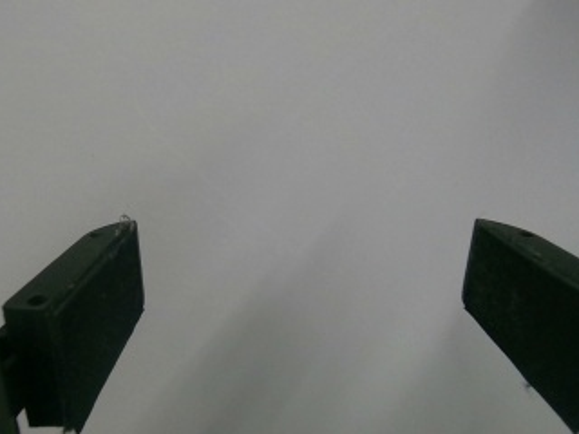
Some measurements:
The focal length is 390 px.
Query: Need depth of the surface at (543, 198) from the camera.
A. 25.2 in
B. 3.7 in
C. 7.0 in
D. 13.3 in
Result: C
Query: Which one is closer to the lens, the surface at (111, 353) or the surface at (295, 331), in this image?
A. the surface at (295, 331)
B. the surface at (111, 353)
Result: B
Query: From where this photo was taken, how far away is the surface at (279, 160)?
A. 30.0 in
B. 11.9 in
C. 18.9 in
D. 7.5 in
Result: D
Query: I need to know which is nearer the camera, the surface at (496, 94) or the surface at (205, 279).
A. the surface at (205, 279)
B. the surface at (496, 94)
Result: A
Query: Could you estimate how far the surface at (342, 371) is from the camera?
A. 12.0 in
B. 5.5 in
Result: B
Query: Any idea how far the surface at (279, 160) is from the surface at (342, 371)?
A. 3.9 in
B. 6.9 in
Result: A
